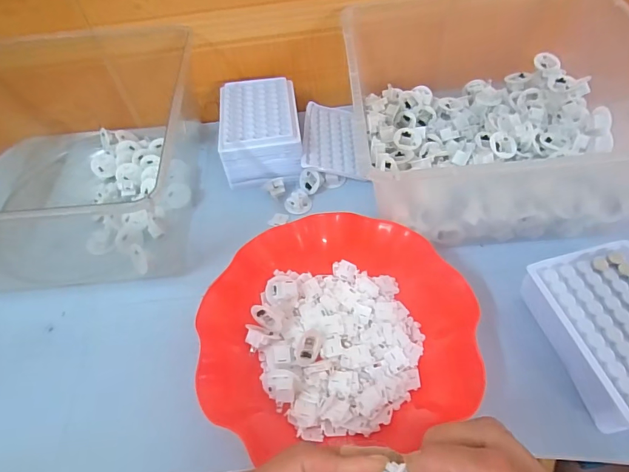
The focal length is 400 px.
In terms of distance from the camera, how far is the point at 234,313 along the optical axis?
1.189 ft

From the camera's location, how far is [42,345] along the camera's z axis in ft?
1.310

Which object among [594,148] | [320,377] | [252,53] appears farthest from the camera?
[252,53]

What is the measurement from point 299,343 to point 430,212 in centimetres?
18.4

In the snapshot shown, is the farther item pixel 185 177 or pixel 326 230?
pixel 185 177

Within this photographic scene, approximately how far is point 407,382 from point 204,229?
27.7cm

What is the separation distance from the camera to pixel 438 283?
356 millimetres

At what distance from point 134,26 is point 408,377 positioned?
0.509m

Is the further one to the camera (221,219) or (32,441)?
(221,219)

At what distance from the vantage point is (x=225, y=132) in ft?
1.565

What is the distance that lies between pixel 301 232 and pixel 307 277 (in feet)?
0.152

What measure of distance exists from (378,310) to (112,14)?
465 mm

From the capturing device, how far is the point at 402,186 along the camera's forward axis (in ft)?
1.295

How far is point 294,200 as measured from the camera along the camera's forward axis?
0.479m

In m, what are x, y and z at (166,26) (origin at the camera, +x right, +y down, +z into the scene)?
(-0.183, -0.259, 0.496)

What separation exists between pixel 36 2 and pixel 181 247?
32.2 cm

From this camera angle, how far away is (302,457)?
205mm

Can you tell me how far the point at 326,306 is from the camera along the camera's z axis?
1.278 ft

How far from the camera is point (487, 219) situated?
39.5 centimetres

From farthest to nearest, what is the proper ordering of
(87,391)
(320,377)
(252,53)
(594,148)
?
(252,53), (594,148), (87,391), (320,377)

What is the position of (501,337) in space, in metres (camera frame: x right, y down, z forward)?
(0.173, 0.094, 0.372)

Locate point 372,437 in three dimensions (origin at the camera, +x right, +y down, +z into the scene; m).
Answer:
(0.046, 0.159, 0.317)

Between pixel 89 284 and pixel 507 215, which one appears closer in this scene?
pixel 507 215
